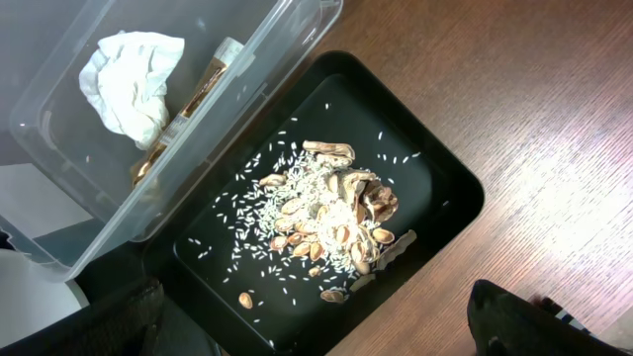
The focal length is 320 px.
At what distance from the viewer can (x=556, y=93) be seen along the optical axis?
0.29 metres

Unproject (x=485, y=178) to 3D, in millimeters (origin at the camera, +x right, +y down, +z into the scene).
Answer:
(161, 1, 299)

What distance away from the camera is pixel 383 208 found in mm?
293

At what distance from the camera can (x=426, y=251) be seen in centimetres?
29.9

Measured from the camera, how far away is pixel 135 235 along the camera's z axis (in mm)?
310

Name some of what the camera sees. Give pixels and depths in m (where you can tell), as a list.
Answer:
- shallow black rectangular plastic tray [436,188]: 0.301 m
- small tan wrapper scrap [201,89]
- crumpled white tissue [134,73]: 0.275 m

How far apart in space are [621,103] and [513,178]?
11.0 centimetres

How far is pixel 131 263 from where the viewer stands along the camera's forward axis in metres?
0.34

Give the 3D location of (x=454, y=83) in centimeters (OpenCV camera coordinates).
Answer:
(12.9, -8.6, 29.2)

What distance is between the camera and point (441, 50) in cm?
29.0

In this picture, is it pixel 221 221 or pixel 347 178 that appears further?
pixel 221 221

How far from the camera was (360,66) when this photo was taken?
275 mm

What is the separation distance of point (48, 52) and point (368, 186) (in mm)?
341

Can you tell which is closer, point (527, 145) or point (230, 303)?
point (527, 145)

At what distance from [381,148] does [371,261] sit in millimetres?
109

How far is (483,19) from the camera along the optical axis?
0.934 feet

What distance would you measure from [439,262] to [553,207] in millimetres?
116
